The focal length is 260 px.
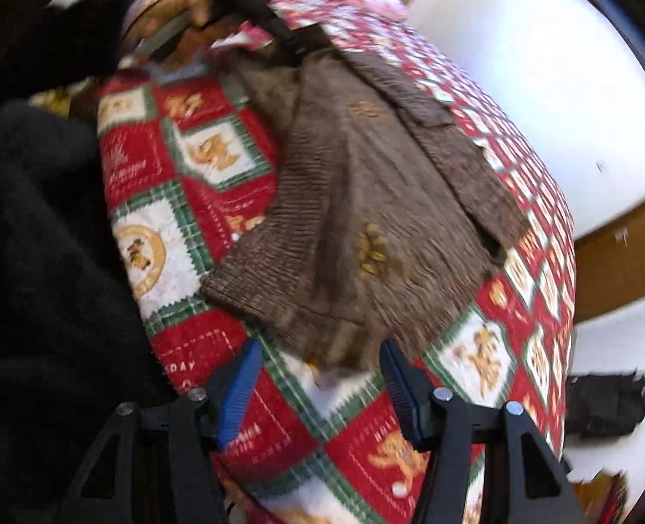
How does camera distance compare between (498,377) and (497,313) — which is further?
(497,313)

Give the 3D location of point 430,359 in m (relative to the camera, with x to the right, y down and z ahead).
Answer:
(0.078, 0.068, 0.164)

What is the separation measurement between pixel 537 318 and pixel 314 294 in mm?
312

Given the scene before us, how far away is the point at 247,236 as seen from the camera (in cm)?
14.7

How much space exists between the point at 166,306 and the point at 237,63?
0.28m

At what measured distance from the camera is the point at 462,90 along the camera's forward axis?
61.9 cm

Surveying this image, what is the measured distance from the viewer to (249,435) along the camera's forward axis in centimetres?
10.6

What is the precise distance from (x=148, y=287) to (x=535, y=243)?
0.53 metres

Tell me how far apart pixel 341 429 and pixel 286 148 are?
0.638 feet

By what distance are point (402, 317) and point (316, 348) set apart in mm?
61

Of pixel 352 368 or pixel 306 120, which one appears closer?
pixel 352 368

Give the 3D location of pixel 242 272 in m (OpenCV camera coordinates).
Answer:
(-0.043, 0.005, 0.135)

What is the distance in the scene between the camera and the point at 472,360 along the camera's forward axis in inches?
6.96

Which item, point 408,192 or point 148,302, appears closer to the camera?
point 148,302

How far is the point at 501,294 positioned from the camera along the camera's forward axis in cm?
22.6

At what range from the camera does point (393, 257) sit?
0.18 m

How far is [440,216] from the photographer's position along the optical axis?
22.4 centimetres

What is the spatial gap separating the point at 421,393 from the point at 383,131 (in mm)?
261

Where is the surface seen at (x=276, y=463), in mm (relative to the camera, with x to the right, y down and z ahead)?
(-24, 105, 104)

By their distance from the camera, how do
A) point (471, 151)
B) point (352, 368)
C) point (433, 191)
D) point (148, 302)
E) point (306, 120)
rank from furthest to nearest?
point (471, 151) > point (433, 191) > point (306, 120) > point (352, 368) > point (148, 302)

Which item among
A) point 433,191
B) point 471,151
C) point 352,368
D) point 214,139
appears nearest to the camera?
point 352,368

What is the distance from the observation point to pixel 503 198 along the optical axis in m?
0.31

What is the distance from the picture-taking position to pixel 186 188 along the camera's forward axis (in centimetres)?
14.4
